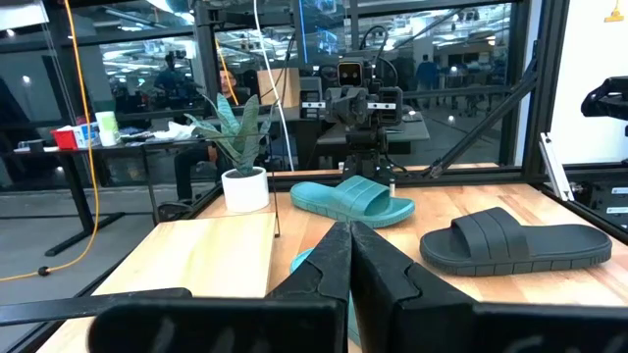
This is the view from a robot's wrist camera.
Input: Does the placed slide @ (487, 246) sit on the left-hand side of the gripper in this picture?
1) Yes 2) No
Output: 2)
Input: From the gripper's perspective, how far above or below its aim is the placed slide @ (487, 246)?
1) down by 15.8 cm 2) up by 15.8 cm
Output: 1)
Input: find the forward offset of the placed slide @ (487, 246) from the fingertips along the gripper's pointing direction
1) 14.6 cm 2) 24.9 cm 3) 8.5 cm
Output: 2)
